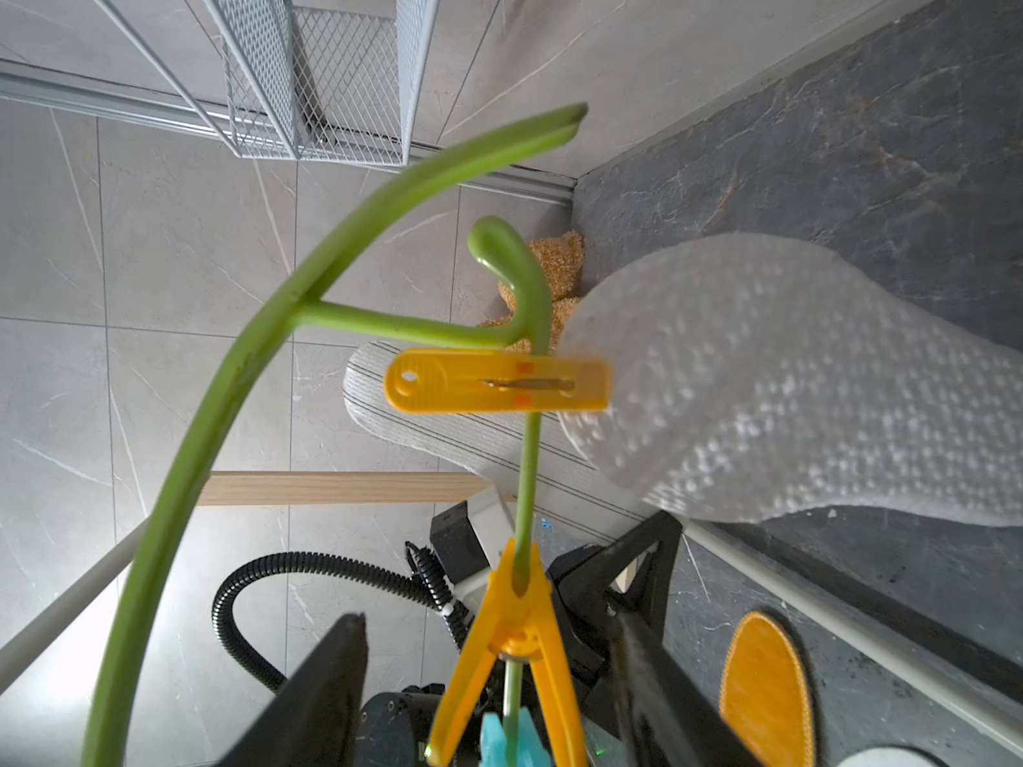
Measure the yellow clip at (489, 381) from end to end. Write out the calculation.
Real size ≈ 5.3 cm
Endpoints: (384, 381), (609, 381)
Size in pixels = 609 − 384 = 225 px
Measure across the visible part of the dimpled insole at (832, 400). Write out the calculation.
Real size ≈ 7.0 cm
Endpoints: (831, 505), (835, 254)
Size in pixels = √((835 − 831)² + (505 − 254)²) = 251 px
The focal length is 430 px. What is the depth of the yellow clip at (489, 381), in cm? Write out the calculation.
Depth = focal length × real size ÷ size in pixels = 430 × 5.3 ÷ 225 = 10.1 cm
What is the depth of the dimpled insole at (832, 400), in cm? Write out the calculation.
Depth = focal length × real size ÷ size in pixels = 430 × 7.0 ÷ 251 = 12.0 cm
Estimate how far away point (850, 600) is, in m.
0.277
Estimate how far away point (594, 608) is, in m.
0.250
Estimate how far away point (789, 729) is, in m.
0.306
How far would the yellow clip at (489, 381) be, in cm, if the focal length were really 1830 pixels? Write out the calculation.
Depth = focal length × real size ÷ size in pixels = 1830 × 5.3 ÷ 225 = 43.1 cm
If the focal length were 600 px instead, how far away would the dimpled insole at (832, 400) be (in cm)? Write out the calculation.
Depth = focal length × real size ÷ size in pixels = 600 × 7.0 ÷ 251 = 16.7 cm
